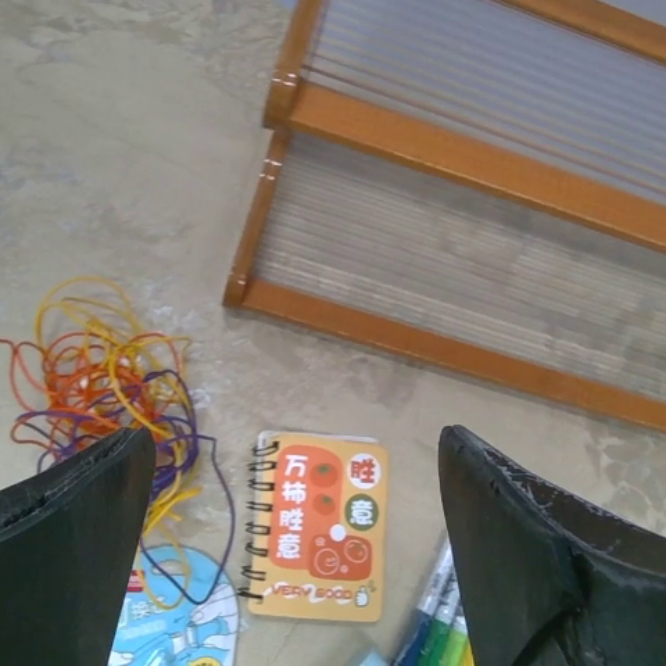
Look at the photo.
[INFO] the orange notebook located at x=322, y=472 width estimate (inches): 3
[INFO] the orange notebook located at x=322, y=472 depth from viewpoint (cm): 37
